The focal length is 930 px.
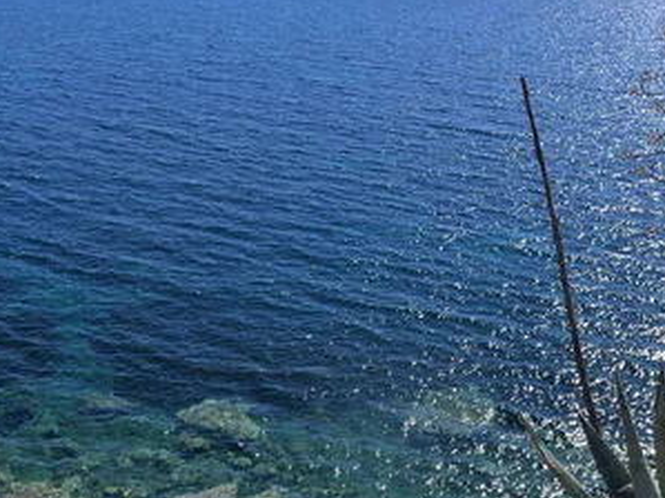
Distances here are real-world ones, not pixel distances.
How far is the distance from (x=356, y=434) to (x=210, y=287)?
11.5 m

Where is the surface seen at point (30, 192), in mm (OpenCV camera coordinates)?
(-15301, -2865, 46712)

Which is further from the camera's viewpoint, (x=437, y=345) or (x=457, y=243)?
(x=457, y=243)

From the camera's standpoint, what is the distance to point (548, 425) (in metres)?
26.4

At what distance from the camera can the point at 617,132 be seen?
5642 cm

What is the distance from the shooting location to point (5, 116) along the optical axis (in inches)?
2458

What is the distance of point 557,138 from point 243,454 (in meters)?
35.5

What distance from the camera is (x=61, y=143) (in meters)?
56.0

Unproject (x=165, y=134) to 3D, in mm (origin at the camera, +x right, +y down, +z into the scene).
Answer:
(-10345, -7086, 57600)

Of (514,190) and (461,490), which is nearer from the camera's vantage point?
(461,490)

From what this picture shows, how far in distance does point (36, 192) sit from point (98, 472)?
25.7m

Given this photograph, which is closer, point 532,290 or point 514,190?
point 532,290

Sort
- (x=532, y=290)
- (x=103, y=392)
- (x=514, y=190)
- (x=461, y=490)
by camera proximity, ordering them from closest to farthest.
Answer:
(x=461, y=490)
(x=103, y=392)
(x=532, y=290)
(x=514, y=190)

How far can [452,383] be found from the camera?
2866 cm

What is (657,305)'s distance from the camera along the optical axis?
33158 millimetres

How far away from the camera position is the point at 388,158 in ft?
168

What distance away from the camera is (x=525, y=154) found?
5136 centimetres

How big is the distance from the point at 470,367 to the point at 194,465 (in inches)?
380

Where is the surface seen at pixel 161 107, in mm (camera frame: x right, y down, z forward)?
(-11892, -9784, 64531)

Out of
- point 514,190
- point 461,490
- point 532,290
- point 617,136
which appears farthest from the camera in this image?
point 617,136

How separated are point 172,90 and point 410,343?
44.7m

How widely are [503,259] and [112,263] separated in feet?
51.9

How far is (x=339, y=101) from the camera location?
215ft
